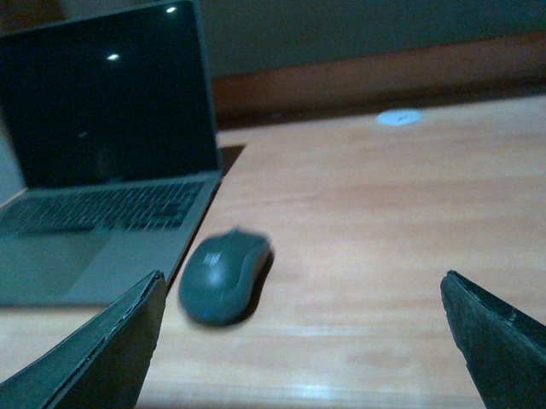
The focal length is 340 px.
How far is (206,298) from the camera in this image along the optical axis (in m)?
0.238

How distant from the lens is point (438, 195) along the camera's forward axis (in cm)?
34.4

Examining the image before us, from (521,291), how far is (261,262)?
18.8 cm

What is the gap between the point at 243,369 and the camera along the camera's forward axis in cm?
21.9

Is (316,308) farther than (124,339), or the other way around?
(316,308)

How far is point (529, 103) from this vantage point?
50.3cm

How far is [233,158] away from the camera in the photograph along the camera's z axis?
0.506 meters

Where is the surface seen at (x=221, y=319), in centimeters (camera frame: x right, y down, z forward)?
(-3.7, 7.9, 24.0)

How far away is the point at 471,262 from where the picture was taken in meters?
0.264

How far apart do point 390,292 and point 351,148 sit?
26.0 centimetres

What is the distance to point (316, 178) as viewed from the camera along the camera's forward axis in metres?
0.412

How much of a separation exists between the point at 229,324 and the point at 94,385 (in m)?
0.189

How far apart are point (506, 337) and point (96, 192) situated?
0.486 meters

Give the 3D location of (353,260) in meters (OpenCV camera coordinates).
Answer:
(0.067, 0.043, 0.285)

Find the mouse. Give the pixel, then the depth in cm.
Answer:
[224, 275], 24.5 cm

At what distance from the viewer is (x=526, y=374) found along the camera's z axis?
0.232ft

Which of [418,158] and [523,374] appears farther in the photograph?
[418,158]

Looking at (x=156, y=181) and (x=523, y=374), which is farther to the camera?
(x=156, y=181)
